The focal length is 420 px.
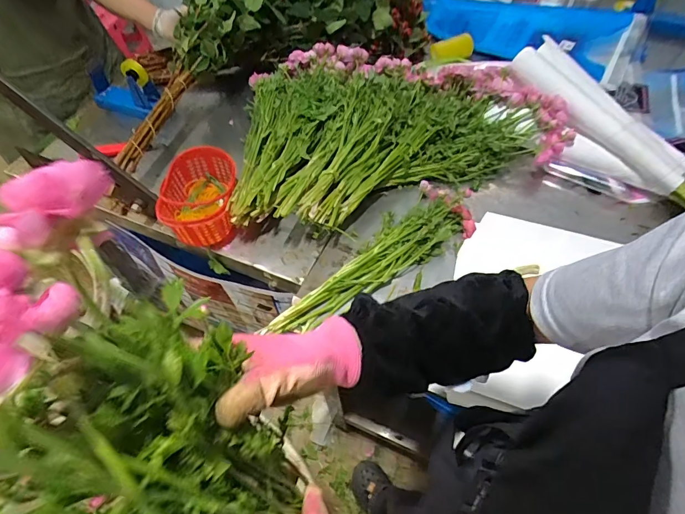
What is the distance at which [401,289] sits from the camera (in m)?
0.758

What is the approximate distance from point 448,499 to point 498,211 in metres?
0.551

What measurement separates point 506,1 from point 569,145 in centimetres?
80.4

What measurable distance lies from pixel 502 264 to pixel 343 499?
0.859 metres

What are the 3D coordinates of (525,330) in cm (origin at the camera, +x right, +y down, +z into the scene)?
(17.0, 6.9, 38.7)

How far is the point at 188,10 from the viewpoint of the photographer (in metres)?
1.070

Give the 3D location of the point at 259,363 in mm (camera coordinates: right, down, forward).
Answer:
(-56, 72, 282)

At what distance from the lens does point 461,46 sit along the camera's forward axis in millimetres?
1197

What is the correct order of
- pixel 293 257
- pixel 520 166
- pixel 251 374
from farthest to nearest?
pixel 520 166 → pixel 293 257 → pixel 251 374

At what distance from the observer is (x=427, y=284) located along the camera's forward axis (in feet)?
2.581

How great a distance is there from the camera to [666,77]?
1.115 meters

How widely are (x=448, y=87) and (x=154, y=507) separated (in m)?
1.050

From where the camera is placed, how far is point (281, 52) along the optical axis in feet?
3.939

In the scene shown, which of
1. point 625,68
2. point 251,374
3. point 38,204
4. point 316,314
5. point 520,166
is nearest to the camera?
point 38,204

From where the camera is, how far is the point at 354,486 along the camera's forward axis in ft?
3.990

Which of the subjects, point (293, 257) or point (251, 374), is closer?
point (251, 374)

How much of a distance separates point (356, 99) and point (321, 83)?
6.50 inches

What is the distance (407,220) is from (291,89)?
0.494 meters

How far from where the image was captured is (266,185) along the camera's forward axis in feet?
2.640

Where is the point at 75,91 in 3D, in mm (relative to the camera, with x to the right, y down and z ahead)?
(-735, -455, 1150)

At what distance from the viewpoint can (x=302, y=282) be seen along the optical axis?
0.791m

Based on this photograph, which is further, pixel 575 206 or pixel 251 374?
pixel 575 206
